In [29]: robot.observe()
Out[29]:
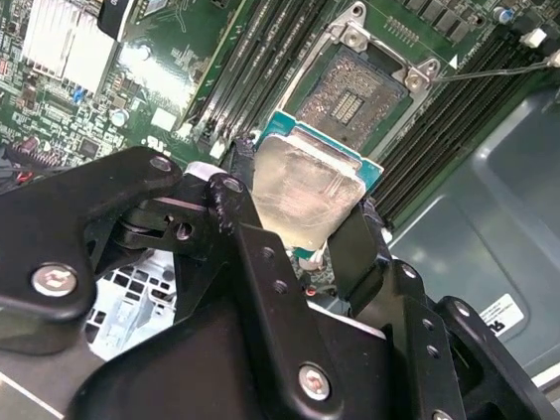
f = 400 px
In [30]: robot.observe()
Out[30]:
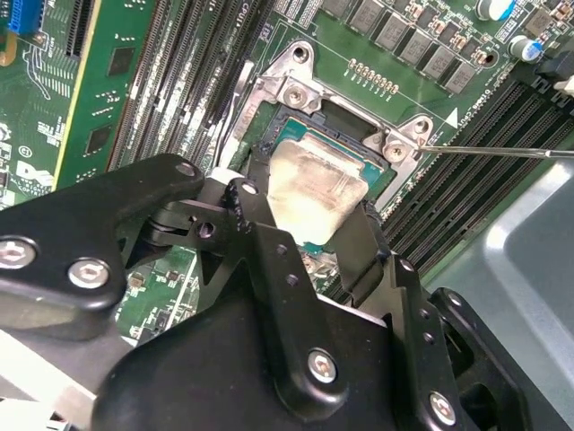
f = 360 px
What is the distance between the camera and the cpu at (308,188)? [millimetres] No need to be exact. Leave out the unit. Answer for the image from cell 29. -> 144
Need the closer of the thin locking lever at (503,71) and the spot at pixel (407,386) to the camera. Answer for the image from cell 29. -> spot at pixel (407,386)
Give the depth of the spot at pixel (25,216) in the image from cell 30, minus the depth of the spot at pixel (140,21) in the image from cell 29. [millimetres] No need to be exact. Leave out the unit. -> -101
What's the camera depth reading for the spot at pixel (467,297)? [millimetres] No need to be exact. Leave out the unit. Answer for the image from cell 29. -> 219
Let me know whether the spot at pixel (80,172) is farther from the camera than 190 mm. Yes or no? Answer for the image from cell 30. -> No
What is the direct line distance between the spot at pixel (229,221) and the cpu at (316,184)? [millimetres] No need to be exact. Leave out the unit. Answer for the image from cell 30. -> 50
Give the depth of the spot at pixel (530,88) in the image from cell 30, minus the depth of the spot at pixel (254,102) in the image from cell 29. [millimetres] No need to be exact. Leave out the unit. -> -113
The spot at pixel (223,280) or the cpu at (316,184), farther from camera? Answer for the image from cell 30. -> cpu at (316,184)
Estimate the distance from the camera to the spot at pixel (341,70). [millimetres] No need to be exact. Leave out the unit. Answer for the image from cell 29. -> 233
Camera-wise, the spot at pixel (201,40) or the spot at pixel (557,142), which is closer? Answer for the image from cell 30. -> spot at pixel (201,40)
